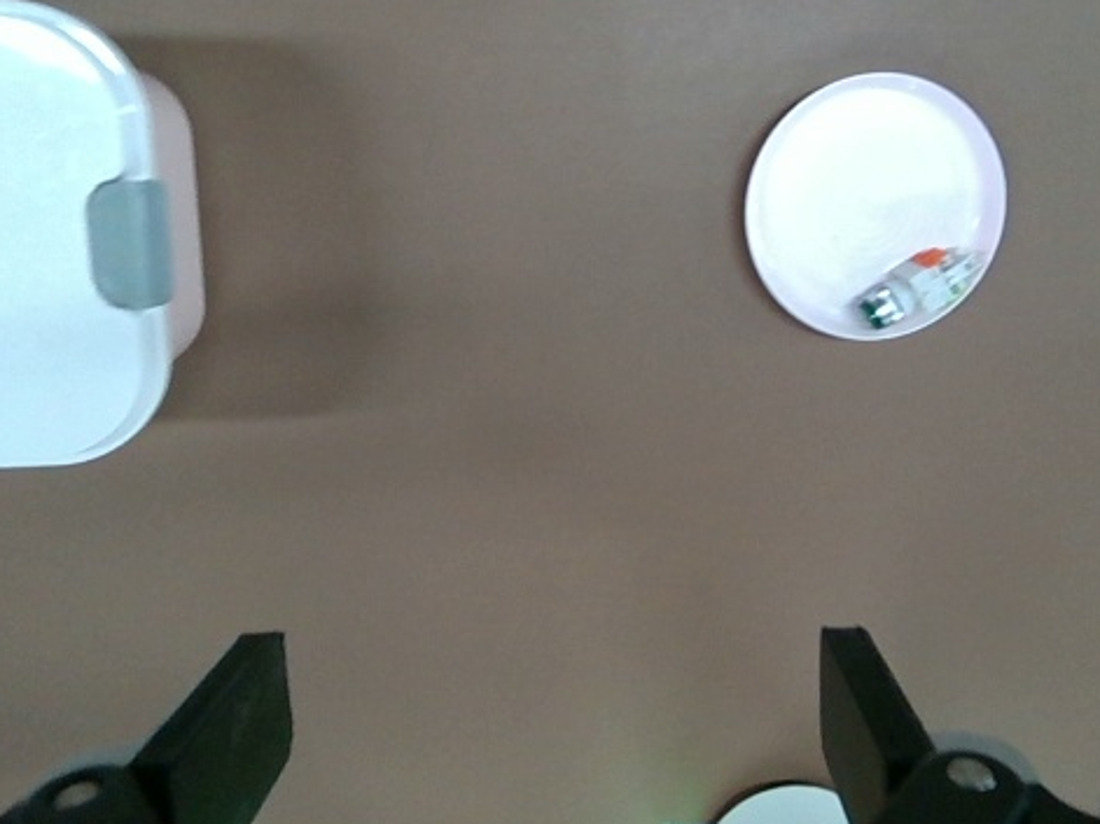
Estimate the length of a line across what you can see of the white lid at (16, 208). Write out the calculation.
Actual size ≈ 24.1 cm
Endpoints: (16, 3), (16, 465)
Size in the image = 465 - 3 = 462 px
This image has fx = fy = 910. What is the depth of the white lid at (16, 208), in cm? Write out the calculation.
Distance from the camera = focal length * actual size / size in the image = 910 * 24.1 / 462 = 47.5 cm
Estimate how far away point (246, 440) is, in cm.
64.3
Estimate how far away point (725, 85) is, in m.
0.619
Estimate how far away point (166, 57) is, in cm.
59.1
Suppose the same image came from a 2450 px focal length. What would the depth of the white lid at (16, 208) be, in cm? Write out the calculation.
Distance from the camera = focal length * actual size / size in the image = 2450 * 24.1 / 462 = 127.8 cm
